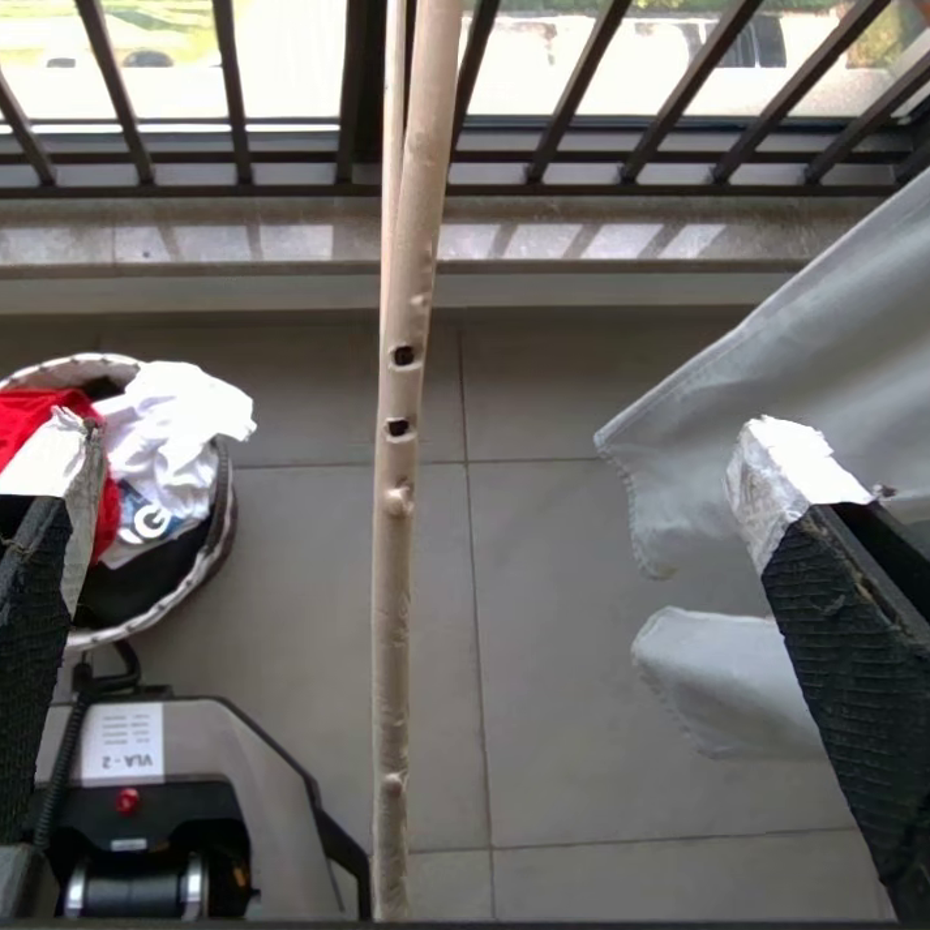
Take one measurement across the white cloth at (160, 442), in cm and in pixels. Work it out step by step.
True size ≈ 16.3 cm
Opposite edges: (134, 489), (201, 369)
Apparent size = sqrt((201 - 134)^2 + (489 - 369)^2) = 137 px
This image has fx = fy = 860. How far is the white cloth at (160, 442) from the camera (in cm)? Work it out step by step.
Distance = focal length * true size / apparent size = 860 * 16.3 / 137 = 102.3 cm
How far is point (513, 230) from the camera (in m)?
1.14
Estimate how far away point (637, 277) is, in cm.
124.3
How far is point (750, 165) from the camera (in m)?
1.12
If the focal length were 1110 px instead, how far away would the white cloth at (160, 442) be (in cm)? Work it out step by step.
Distance = focal length * true size / apparent size = 1110 * 16.3 / 137 = 132.1 cm
